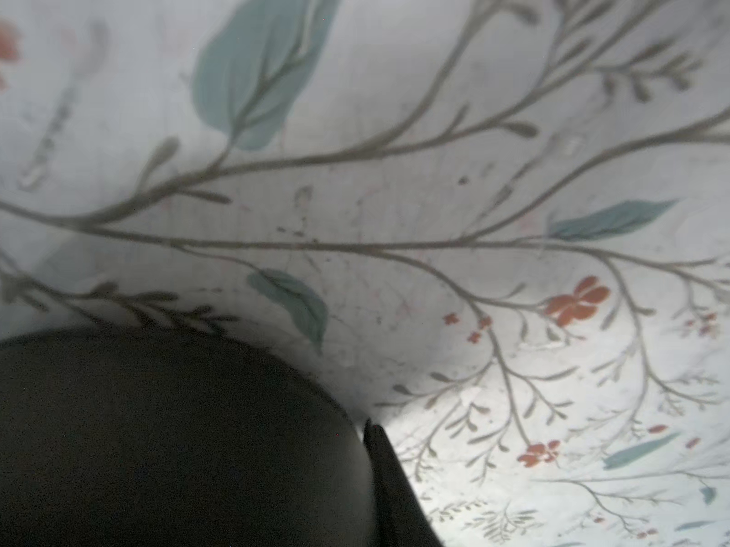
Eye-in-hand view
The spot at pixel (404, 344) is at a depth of 8 centimeters.
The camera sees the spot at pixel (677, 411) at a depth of 13 centimeters.
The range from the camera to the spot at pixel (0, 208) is 5 centimeters.
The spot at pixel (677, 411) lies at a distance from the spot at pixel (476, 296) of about 11 centimeters.
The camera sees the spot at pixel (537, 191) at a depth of 7 centimeters.
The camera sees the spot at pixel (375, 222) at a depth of 6 centimeters.
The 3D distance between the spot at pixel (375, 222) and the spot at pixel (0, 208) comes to 7 centimeters.
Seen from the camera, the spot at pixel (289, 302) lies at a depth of 7 centimeters.
